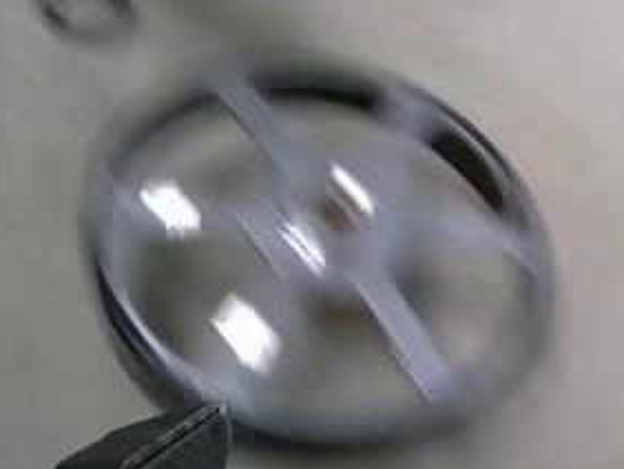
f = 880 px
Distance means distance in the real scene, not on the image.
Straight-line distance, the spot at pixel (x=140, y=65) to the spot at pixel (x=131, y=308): 6cm.
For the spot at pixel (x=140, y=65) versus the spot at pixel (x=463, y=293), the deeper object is the spot at pixel (x=140, y=65).
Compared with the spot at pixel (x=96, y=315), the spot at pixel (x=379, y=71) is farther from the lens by 4cm.
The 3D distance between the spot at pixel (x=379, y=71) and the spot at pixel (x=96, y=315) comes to 8cm.
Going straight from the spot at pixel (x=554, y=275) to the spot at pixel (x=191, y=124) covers 7cm.
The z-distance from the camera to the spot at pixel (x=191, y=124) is 17cm.
